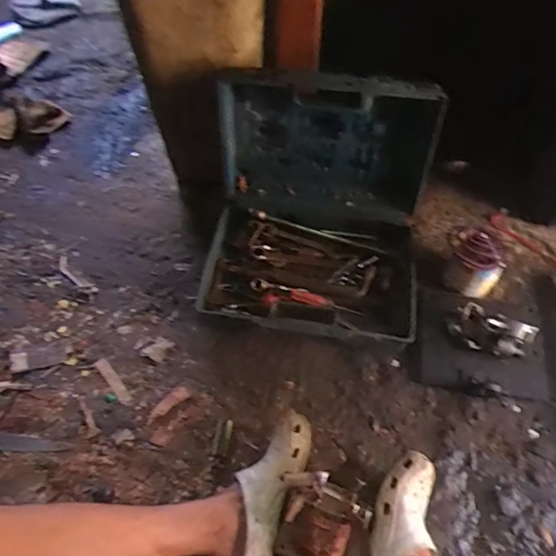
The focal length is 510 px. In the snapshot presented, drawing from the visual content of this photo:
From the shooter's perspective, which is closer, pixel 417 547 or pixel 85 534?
pixel 85 534

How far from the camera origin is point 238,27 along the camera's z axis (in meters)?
0.893

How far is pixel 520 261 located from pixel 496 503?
1.725 ft

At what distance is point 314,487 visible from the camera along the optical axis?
2.357ft

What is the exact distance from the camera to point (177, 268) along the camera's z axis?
112.4cm

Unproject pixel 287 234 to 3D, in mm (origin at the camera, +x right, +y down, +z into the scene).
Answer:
(20, -96, 1116)

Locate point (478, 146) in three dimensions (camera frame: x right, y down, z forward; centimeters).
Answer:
(56.6, -37.2, 143.5)

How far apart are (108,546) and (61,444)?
1.077 feet

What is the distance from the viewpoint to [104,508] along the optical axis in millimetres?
649

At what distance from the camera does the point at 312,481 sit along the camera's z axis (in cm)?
72.1

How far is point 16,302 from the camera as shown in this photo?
108.2cm

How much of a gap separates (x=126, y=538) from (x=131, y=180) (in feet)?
2.893

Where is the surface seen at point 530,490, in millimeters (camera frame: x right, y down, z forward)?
(422, 356, 850)

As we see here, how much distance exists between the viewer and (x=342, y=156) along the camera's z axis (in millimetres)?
1056

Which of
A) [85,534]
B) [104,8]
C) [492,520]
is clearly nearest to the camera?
[85,534]

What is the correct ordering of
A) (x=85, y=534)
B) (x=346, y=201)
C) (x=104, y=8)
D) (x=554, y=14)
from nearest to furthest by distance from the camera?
1. (x=85, y=534)
2. (x=346, y=201)
3. (x=554, y=14)
4. (x=104, y=8)

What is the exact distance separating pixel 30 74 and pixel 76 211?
559 mm

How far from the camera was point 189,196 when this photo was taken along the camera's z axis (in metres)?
1.227

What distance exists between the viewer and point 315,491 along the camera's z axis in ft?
2.360

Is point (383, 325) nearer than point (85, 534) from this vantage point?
No

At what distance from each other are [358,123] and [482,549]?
770 millimetres

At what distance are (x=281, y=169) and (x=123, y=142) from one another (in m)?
0.527

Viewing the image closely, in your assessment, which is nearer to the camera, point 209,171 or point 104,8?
point 209,171
